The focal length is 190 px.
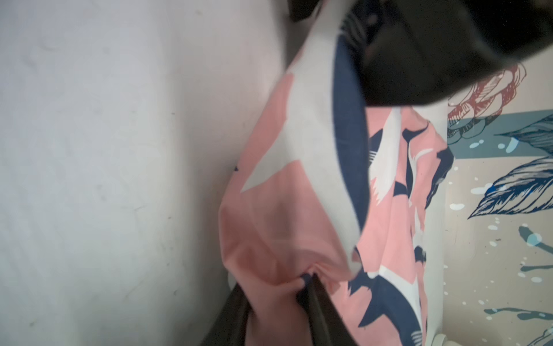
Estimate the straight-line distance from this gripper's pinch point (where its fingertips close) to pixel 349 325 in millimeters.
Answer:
79

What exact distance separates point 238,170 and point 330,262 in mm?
57

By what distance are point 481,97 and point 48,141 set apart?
63.6cm

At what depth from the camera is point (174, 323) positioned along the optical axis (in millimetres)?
91

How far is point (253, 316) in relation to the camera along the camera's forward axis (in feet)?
0.250

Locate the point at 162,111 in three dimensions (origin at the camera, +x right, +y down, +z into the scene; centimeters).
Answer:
(-4.6, -2.3, 7.9)

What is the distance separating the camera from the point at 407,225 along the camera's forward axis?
171 mm

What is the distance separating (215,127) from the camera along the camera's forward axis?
9.4 cm

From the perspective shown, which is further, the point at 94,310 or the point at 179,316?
the point at 179,316

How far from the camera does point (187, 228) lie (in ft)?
0.297

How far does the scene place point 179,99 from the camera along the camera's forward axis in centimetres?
8.2

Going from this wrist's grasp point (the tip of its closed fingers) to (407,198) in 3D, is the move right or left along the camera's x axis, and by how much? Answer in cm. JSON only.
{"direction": "right", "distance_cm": 12.1}

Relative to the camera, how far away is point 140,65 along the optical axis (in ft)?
0.238

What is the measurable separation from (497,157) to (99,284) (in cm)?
64.7

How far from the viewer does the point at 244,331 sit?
75 millimetres

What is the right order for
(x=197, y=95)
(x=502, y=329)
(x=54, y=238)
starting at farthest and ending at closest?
(x=502, y=329) > (x=197, y=95) > (x=54, y=238)

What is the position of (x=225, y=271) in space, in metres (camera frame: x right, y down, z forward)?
(-0.028, 0.051, 0.106)

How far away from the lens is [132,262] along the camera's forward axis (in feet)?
0.254

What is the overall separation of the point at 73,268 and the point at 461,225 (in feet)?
2.244

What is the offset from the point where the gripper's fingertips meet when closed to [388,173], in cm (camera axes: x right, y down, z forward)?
(8.2, -4.9, 4.7)

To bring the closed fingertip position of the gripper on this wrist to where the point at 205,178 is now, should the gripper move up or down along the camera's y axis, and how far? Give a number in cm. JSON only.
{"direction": "up", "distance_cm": 4.7}

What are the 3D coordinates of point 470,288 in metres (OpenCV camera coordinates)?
(0.495, 0.280, 0.493)

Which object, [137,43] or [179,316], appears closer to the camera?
[137,43]

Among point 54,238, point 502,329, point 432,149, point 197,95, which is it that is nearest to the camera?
point 54,238

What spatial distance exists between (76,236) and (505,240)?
70.5 cm
